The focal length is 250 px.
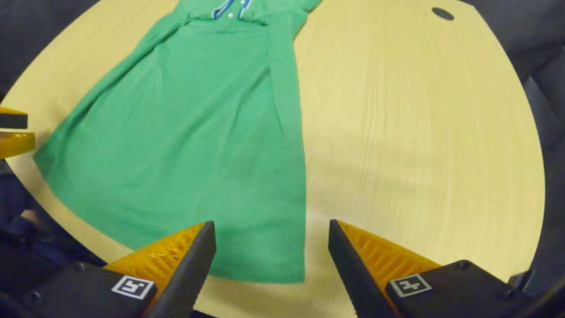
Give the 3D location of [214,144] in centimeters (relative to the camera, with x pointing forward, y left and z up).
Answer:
(24.9, 7.1, 1.6)

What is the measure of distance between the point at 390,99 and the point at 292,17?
0.700 ft

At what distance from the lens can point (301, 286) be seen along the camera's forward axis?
192 millimetres

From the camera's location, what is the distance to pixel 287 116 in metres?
0.26

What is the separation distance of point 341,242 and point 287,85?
0.695ft

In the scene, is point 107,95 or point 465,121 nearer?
point 465,121

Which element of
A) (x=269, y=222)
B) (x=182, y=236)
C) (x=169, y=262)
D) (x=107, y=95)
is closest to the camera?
(x=169, y=262)

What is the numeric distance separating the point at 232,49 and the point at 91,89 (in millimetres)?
228

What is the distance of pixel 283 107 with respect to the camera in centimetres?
26.4

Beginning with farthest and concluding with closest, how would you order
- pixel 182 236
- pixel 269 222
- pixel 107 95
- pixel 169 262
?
pixel 107 95
pixel 269 222
pixel 182 236
pixel 169 262

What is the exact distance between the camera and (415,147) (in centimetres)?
24.1

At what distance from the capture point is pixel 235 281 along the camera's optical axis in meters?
0.20

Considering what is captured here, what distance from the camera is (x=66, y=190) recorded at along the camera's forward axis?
0.22 m

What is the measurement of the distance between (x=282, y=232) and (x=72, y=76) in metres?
0.47

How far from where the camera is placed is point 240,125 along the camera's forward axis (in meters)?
0.26

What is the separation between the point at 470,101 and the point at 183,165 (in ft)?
1.24

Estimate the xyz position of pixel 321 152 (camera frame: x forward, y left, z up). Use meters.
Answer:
(0.245, -0.039, 0.007)

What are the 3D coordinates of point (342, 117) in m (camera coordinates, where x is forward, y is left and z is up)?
(0.261, -0.067, 0.051)

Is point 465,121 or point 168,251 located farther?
point 465,121

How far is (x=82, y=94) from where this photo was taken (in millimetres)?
285

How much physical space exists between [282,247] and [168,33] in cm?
39.1

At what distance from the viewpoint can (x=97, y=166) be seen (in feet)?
0.77

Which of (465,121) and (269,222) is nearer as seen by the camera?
(269,222)
